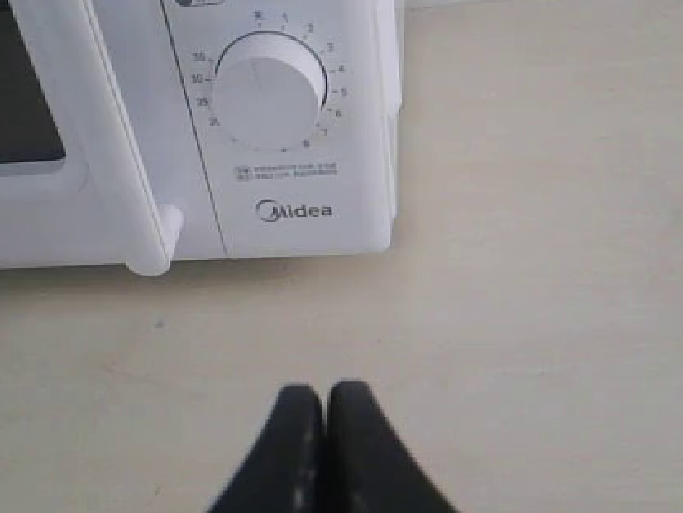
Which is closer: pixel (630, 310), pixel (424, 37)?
pixel (630, 310)
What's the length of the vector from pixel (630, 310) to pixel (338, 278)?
roughly 13.6 cm
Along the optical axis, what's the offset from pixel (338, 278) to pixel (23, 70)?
roughly -6.5 cm
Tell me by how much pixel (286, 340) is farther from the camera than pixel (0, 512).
roughly 5.4 cm
